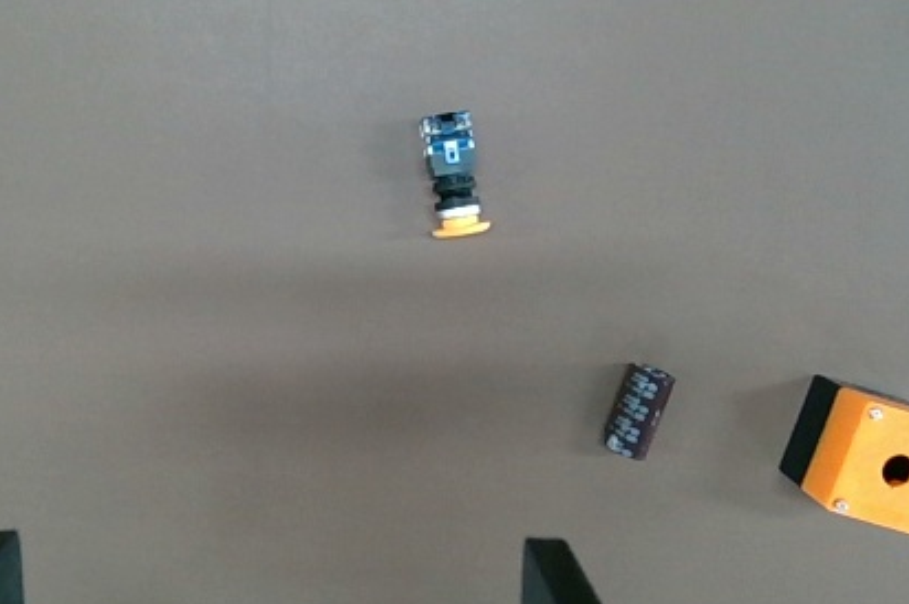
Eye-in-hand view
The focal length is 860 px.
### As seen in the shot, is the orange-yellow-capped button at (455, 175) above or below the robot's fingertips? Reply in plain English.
In the shot, the orange-yellow-capped button at (455, 175) is above the robot's fingertips.

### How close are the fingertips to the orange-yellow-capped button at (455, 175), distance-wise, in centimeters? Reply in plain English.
The gap between the jaw tips and the orange-yellow-capped button at (455, 175) is about 41.0 centimeters.

